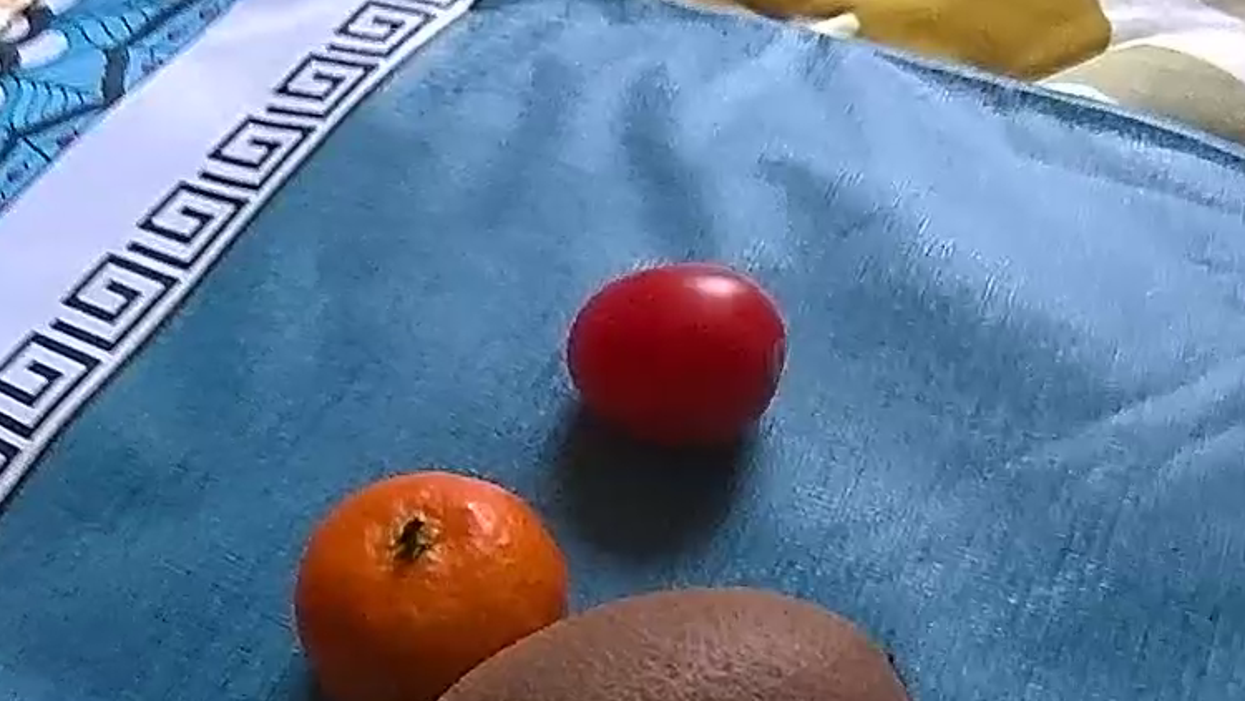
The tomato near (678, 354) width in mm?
35
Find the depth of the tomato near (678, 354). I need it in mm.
196
